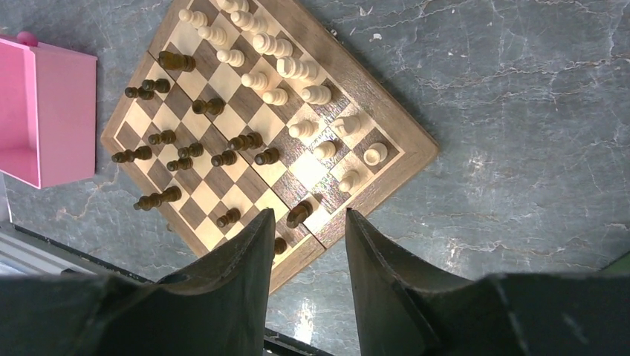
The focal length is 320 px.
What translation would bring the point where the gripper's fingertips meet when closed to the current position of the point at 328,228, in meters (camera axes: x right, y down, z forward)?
(0.016, 0.032, 0.165)

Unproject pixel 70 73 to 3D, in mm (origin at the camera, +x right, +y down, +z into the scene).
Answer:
(-293, -128, 383)

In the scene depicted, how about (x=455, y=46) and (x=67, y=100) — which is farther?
(x=67, y=100)

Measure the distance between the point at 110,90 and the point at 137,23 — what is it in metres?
0.098

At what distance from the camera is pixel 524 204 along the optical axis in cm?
27.1

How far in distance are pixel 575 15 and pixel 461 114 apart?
100mm

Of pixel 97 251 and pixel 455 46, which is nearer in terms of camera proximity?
pixel 455 46

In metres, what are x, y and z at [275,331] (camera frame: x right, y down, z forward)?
(-0.048, 0.192, 0.401)

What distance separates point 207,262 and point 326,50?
23.7 cm

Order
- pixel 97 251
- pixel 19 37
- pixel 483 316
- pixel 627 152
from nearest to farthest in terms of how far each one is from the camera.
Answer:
pixel 483 316 → pixel 627 152 → pixel 19 37 → pixel 97 251

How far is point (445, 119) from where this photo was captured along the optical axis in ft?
0.915

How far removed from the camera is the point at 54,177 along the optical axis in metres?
0.402

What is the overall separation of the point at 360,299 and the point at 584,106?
0.839ft

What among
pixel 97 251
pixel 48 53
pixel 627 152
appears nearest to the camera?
pixel 627 152

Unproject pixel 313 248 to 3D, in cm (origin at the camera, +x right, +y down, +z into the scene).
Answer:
(0.0, 7.1, 32.5)

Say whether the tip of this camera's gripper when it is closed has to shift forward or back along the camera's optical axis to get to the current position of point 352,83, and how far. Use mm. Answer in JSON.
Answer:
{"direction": "forward", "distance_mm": 127}

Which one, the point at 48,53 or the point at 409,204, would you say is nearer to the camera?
the point at 409,204

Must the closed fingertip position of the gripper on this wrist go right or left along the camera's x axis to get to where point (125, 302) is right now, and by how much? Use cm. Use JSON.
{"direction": "left", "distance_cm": 2.0}

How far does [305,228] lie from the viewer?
32.3cm

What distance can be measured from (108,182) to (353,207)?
0.363m

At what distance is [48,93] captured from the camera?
36.6 centimetres

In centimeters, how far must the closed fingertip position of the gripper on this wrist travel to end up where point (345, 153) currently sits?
15.1

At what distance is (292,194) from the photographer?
320 mm

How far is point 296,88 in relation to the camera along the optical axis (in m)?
0.294

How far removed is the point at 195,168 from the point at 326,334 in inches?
9.63

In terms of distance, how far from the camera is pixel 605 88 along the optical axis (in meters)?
0.236

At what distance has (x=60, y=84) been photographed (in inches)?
14.80
